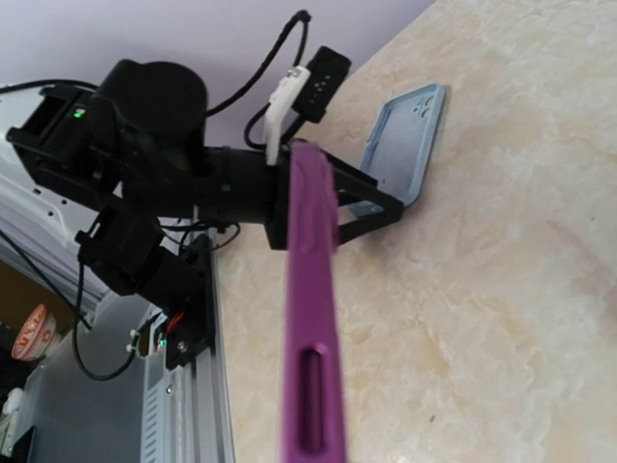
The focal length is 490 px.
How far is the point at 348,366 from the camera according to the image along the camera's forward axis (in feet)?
1.16

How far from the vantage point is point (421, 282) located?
13.84 inches

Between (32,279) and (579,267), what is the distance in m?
0.77

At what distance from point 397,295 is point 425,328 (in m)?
0.04

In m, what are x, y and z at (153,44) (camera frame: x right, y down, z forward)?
(-0.201, -0.250, 0.621)

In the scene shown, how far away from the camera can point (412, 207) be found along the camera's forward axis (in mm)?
406

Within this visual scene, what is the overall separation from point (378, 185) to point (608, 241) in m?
0.22

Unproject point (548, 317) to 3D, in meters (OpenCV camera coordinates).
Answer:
(0.142, 0.050, 0.266)

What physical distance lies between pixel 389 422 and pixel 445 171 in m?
0.21

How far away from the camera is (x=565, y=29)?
0.40m

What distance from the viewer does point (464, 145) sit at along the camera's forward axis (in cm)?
40.7

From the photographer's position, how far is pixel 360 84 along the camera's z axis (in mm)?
612

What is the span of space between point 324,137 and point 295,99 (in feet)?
0.83

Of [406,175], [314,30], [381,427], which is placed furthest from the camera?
[314,30]

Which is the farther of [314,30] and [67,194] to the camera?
[314,30]

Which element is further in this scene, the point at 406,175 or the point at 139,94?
the point at 406,175

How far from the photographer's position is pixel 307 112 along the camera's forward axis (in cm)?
34.7

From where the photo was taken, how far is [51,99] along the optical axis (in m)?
0.34

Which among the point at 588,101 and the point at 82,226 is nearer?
the point at 588,101

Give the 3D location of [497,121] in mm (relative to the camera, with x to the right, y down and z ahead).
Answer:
(164, -93, 394)

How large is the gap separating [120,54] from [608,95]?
1.888 feet

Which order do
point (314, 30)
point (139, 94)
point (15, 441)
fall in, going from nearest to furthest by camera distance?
point (139, 94)
point (314, 30)
point (15, 441)

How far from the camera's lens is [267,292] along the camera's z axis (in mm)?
480
